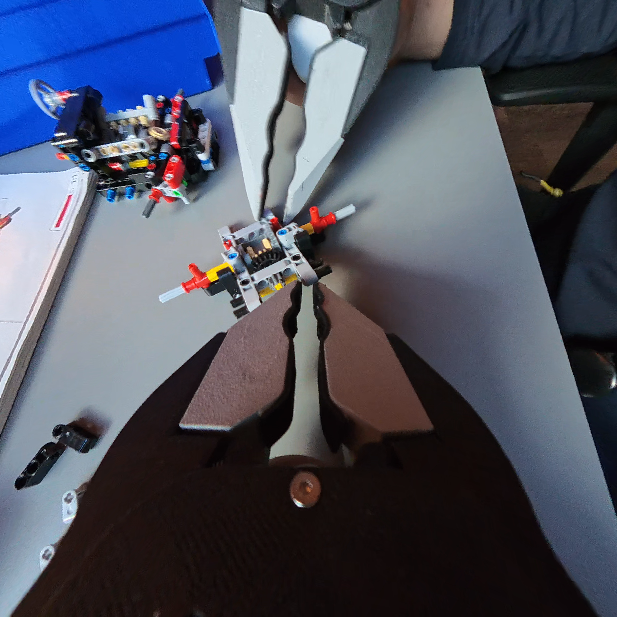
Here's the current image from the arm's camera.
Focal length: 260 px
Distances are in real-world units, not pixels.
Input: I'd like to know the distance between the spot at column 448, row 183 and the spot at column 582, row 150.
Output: Around 32.3 centimeters
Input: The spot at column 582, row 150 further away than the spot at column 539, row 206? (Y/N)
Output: Y
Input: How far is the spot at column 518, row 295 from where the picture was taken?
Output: Around 16.1 centimeters
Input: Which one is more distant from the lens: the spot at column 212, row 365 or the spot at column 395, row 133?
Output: The spot at column 395, row 133
